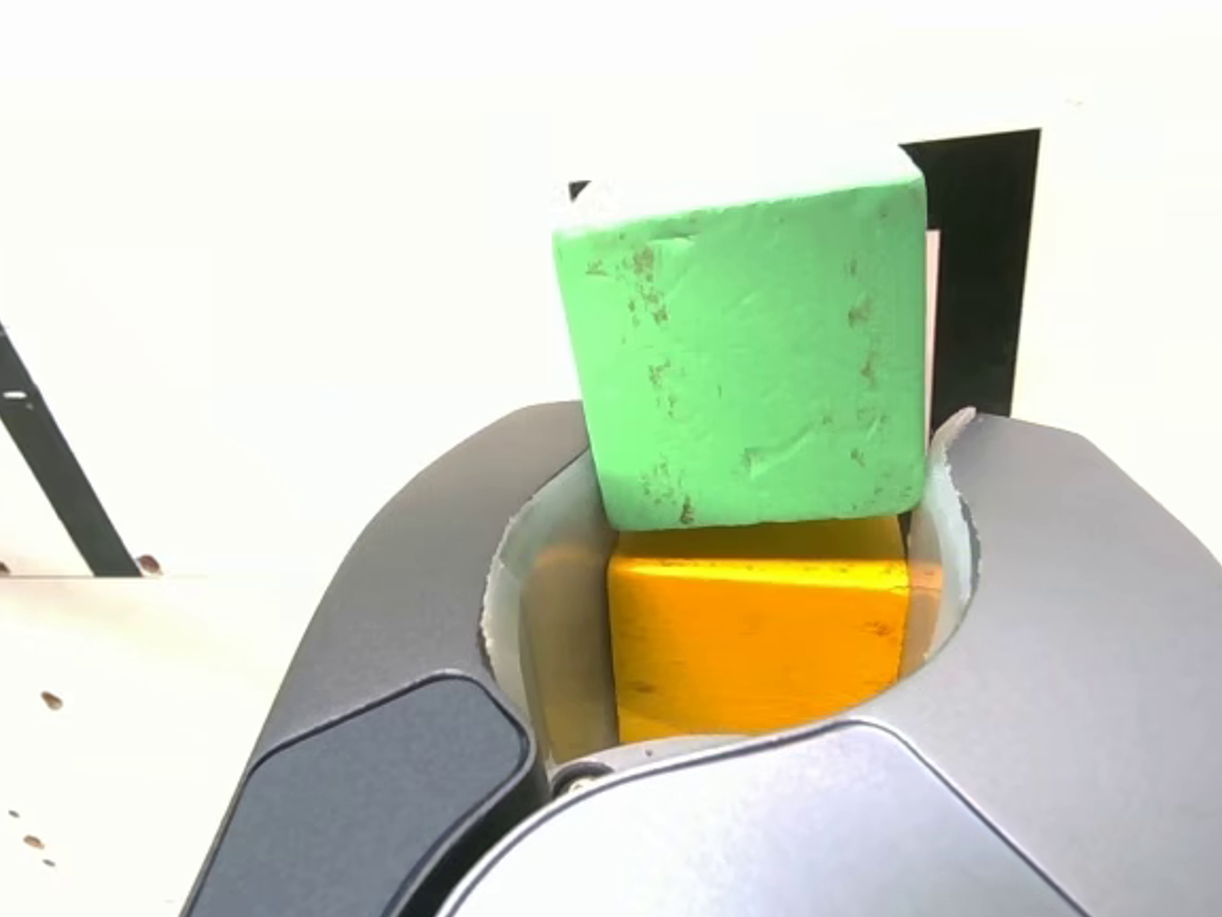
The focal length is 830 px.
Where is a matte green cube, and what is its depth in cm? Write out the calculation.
Position in the image: (749, 325)
Edges: (577, 368), (924, 326)
Apparent size = √((924 − 577)² + (368 − 326)²) = 350 px
Actual size ≈ 3.7 cm
Depth = focal length × actual size / apparent size = 830 × 3.7 / 350 = 8.8 cm
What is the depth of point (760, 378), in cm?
9.0
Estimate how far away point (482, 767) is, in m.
0.066
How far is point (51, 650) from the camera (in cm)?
31.0
